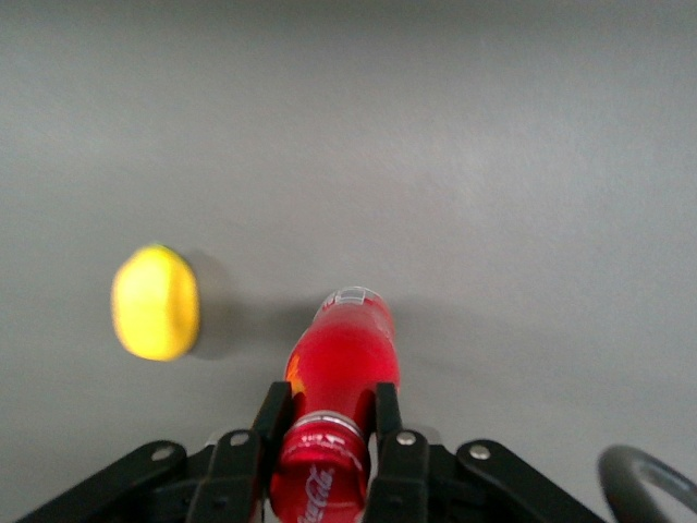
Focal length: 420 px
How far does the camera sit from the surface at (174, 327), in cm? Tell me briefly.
The distance from the camera to the surface at (174, 327) is 29.9 centimeters.
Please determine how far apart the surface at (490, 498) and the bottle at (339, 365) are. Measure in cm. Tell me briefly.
The distance of the surface at (490, 498) from the bottle at (339, 365) is about 7.1 centimeters.
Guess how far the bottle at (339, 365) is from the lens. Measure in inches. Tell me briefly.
The bottle at (339, 365) sits 6.0 inches from the camera.
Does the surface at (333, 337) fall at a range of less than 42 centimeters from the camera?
Yes
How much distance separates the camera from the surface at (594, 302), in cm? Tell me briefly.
The surface at (594, 302) lies at roughly 31.9 centimeters from the camera.
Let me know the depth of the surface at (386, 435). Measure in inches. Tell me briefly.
The distance between the lens and the surface at (386, 435) is 4.4 inches.
